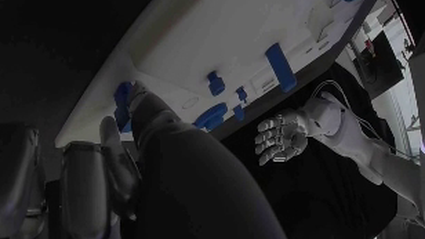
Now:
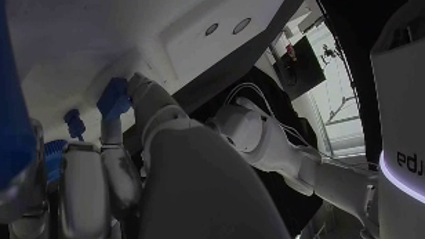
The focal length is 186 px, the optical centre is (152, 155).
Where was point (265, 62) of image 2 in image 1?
[346, 58]
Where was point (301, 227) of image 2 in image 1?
[372, 234]
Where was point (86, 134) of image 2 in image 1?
[232, 103]
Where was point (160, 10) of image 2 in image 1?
[291, 45]
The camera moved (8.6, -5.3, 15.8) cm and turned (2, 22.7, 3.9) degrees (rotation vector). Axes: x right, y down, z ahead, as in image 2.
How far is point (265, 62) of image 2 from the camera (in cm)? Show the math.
Same point in image 1: (346, 58)
Lens distortion: too large to triangulate
Estimated depth ≈ 141.3 cm
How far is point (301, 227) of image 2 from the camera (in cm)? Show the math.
Same point in image 1: (372, 234)
Lens distortion: too large to triangulate
Estimated depth ≈ 124.9 cm
